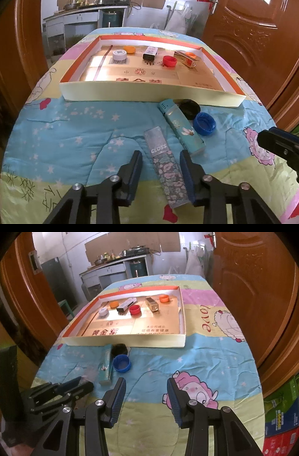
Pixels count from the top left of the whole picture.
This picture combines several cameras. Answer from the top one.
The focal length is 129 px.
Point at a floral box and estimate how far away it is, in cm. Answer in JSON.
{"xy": [166, 166], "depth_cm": 11.6}
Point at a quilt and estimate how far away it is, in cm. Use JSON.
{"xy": [68, 133], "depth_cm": 12.1}
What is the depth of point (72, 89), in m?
0.134
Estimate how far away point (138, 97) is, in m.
0.169
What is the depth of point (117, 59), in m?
0.227
